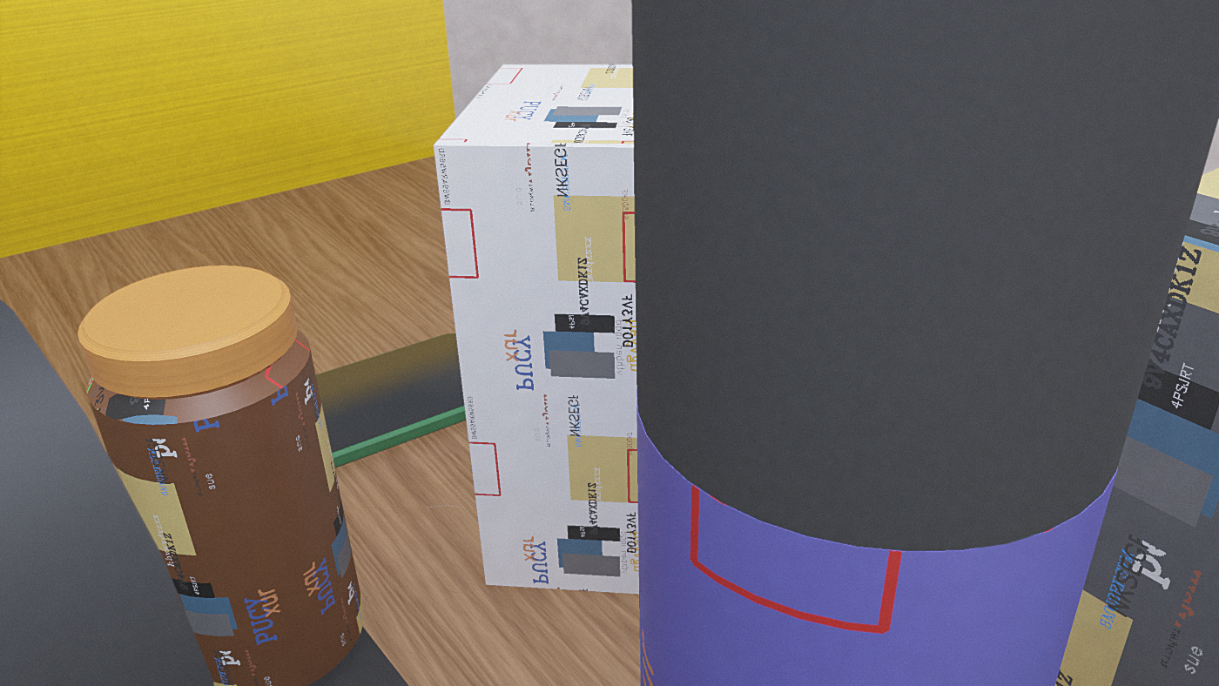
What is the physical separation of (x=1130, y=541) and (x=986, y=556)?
0.147m

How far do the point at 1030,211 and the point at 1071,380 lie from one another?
29 mm

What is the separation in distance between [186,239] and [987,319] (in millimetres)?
638

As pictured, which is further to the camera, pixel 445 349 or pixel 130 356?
pixel 445 349

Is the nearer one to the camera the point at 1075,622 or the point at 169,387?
the point at 169,387

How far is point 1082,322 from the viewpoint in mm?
130

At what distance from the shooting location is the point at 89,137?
646 millimetres

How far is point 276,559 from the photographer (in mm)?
286

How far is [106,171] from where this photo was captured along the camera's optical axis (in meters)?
0.661

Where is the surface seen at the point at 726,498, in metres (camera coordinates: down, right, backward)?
(0.025, 0.019, -0.156)

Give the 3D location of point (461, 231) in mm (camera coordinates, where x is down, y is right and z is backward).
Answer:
(-34, -44, -289)

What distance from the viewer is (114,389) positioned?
10.05 inches

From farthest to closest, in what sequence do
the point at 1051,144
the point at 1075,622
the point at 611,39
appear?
1. the point at 611,39
2. the point at 1075,622
3. the point at 1051,144

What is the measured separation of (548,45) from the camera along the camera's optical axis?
2.884m

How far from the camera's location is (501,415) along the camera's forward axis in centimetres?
32.1

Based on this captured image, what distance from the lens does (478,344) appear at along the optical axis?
1.012ft

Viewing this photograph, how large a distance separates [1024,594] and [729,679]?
5.3cm
